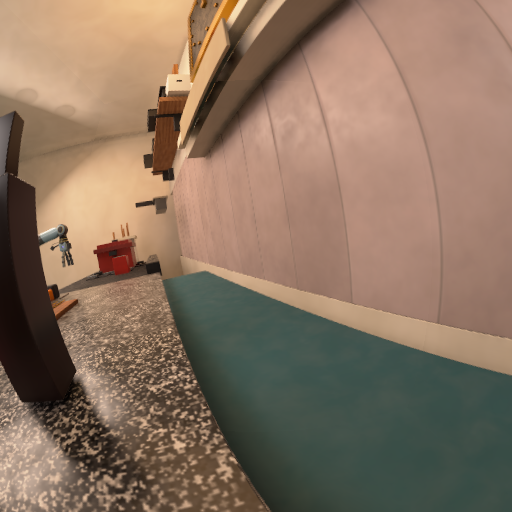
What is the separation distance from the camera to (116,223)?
2519 mm

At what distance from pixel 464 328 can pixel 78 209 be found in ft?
11.21

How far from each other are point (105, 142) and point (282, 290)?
3213 mm

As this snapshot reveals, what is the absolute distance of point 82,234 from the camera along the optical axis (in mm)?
2307

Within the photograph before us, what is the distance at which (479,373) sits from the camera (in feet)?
0.43

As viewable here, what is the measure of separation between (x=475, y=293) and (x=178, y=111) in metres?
1.64

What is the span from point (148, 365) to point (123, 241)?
1669 mm

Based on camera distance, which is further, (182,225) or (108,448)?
(182,225)

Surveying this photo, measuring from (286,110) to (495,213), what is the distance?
491 mm

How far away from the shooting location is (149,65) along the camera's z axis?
4.347 feet

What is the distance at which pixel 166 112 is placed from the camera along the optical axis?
1175mm

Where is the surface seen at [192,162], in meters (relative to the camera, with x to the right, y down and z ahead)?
(-0.434, -0.640, 1.400)

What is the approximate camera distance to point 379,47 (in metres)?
0.21

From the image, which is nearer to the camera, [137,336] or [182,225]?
[137,336]

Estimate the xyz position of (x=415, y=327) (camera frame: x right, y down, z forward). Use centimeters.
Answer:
(26.6, 11.9, 29.4)

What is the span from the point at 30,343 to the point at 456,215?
0.51m

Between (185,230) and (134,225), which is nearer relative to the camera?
(185,230)

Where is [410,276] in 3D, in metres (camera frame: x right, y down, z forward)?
(0.246, 0.033, 0.297)

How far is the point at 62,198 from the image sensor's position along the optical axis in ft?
7.00

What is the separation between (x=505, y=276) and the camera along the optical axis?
153 mm

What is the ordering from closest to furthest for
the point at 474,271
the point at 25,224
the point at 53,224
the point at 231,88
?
the point at 25,224, the point at 474,271, the point at 231,88, the point at 53,224

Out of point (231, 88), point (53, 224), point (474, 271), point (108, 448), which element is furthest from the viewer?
point (53, 224)

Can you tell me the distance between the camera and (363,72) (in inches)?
10.35
